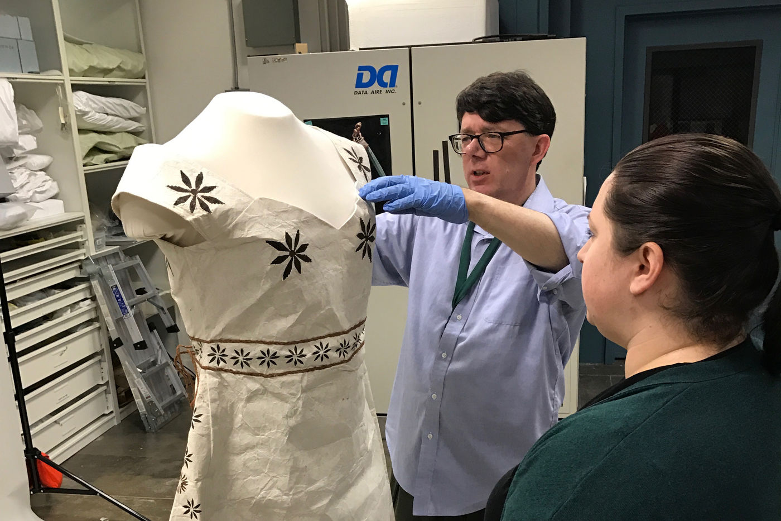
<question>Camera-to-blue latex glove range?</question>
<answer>1.52 m.</answer>
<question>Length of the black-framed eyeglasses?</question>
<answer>0.15 m.</answer>
